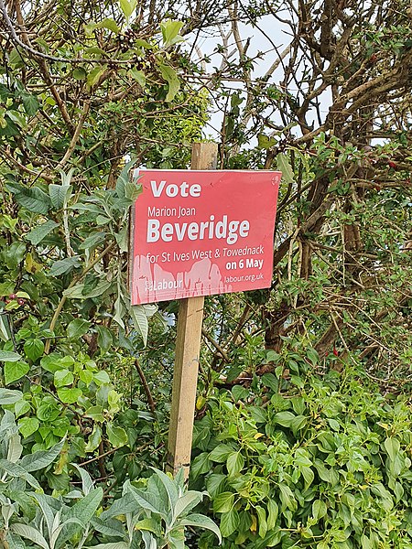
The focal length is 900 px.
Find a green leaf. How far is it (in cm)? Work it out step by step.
Pixel: (41, 457)
Edges: (23, 467), (64, 442)
Size in pixels = √((64 − 23)² + (467 − 442)²) = 48 px
Physical size ≈ 15.3 cm
Distance = focal length × physical size / size in pixels = 900 × 15.3 / 48 = 286.9 cm
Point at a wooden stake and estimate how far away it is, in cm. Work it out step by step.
Pixel: (187, 354)
Edges: (176, 472), (206, 143)
Size in pixels = √((206 − 176)² + (472 − 143)²) = 330 px
Physical size ≈ 133.1 cm
Distance = focal length × physical size / size in pixels = 900 × 133.1 / 330 = 363.0 cm
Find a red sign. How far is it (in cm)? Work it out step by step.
Pixel: (202, 232)
Edges: (133, 263), (276, 199)
Size in pixels = √((276 − 133)² + (263 − 199)²) = 157 px
Physical size ≈ 61.1 cm
Distance = focal length × physical size / size in pixels = 900 × 61.1 / 157 = 350.3 cm
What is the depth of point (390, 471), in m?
3.862
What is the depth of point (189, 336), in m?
3.614
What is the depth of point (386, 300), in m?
3.972
